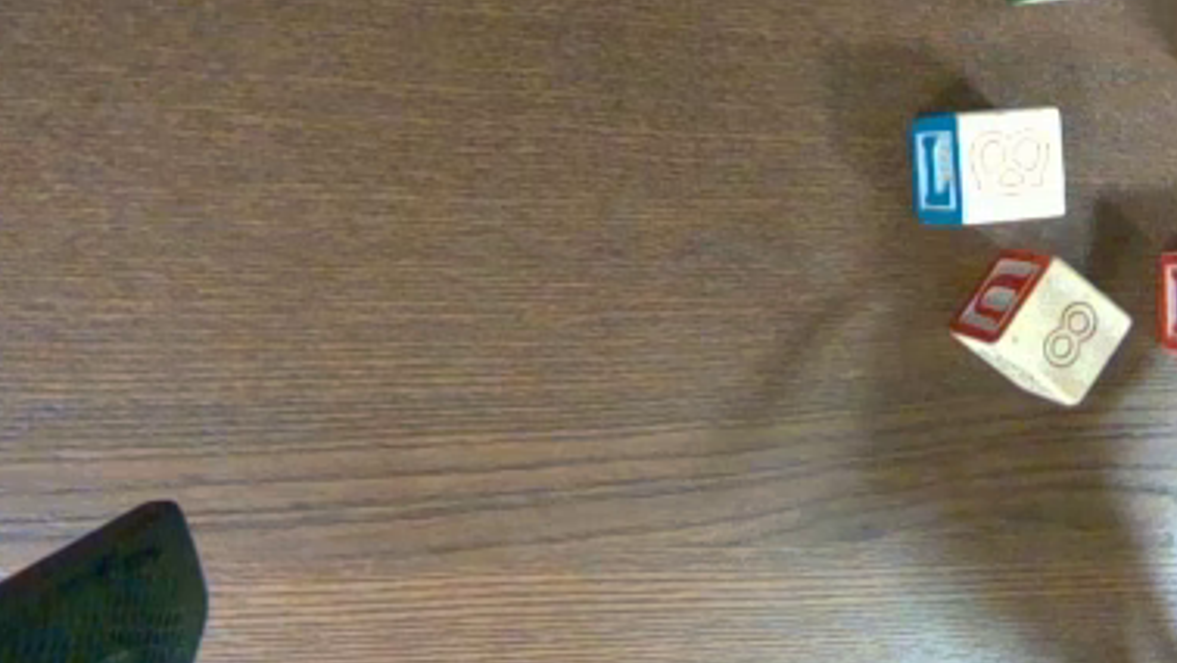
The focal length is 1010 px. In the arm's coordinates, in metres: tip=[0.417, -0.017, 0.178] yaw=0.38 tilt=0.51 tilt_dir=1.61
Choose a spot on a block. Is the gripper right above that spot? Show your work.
Block: pixel (1044, 322)
Going straight down, the gripper lands at: (572, 333)
Offset right in the picture ≈ 0.125 m
Offset up in the picture ≈ 0.005 m
Picture right, in the arm's axes = (cos(yaw), sin(yaw)) = (cos(0.38), sin(0.38)) = (0.929, 0.371)
Picture up, in the arm's axes = (-sin(yaw), cos(yaw)) = (-0.371, 0.929)
Move = offset right * picture right + offset up * picture up = 0.125 * (0.929, 0.371) + 0.005 * (-0.371, 0.929) = (0.114, 0.051) m
Target = tip + move = (0.417, -0.017) + (0.114, 0.051) = (0.531, 0.034) m
Distance to move = sqrt(0.114^2 + 0.051^2) = 0.125 m
Lined up (within 0.02 m)? 0.125 >= 0.02, so no
